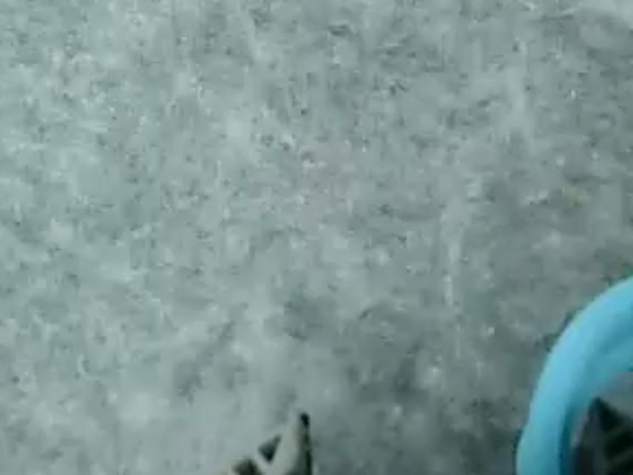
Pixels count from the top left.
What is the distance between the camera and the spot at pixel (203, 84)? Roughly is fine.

18cm

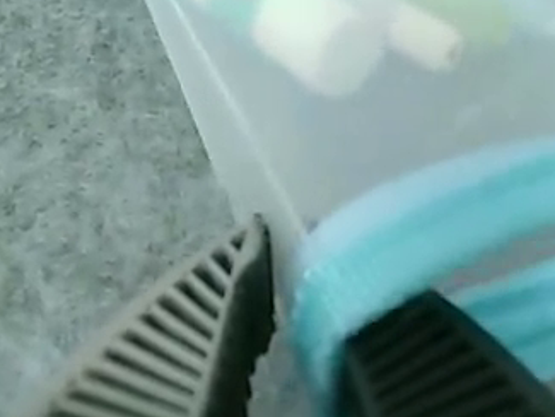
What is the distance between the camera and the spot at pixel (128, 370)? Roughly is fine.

10cm

